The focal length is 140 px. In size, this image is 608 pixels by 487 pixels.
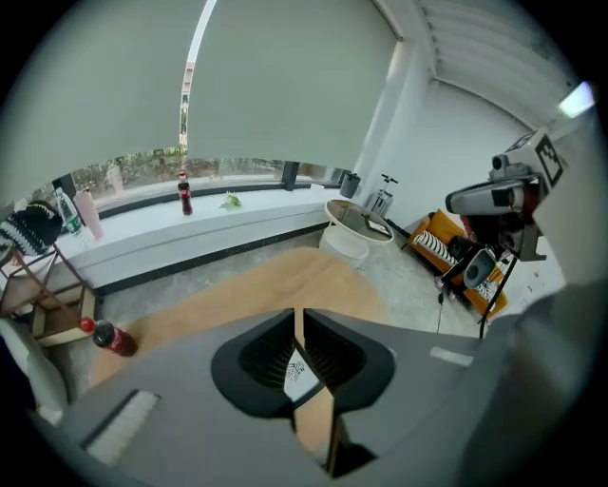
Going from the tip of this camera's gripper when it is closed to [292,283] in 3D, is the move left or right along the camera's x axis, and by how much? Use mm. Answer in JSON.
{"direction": "left", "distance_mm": 44}

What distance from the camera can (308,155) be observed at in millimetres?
1133

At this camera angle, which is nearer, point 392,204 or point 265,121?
point 265,121

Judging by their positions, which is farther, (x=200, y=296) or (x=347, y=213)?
(x=347, y=213)

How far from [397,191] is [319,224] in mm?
1818

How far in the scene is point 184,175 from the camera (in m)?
0.577

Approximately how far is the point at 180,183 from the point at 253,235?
60.8 cm

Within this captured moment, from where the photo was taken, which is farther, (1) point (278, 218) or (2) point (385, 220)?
(2) point (385, 220)

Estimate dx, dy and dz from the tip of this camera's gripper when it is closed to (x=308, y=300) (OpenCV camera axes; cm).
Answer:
(1.1, 14.0, 33.5)

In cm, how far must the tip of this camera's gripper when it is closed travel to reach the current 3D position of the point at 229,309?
35.3

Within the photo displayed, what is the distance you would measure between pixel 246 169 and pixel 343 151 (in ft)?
3.304

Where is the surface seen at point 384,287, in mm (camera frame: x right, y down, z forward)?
(782, 451, 1227)

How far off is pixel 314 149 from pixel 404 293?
1624mm

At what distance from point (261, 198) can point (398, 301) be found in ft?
4.962

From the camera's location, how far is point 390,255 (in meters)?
1.692

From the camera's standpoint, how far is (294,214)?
119.8 centimetres

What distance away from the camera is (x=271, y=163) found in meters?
1.161

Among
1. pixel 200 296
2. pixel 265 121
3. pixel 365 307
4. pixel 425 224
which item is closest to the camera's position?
pixel 200 296

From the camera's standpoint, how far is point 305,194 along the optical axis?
1.349 metres

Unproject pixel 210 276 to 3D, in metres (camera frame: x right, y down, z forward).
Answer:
(-0.638, 0.248, 0.880)

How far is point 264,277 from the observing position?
18.49 inches

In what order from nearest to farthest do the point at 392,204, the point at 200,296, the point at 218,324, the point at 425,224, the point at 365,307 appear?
the point at 218,324
the point at 200,296
the point at 365,307
the point at 425,224
the point at 392,204

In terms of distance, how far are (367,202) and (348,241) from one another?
113.7 cm

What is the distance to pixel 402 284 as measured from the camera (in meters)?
1.317

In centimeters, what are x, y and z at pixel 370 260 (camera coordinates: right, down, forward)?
(74.8, 21.7, 149.5)

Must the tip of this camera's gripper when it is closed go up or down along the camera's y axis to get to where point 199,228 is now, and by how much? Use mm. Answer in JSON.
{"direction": "up", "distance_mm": 122}

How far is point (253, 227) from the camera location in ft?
3.318
